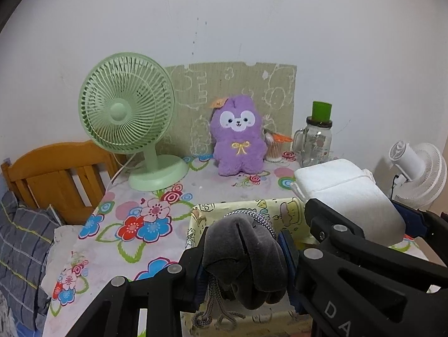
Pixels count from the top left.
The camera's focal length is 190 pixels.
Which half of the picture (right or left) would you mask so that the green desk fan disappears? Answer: left
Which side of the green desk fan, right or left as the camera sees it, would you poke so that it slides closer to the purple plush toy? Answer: left
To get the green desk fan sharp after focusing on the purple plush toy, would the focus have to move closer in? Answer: yes
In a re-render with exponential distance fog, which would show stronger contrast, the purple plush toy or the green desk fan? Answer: the green desk fan
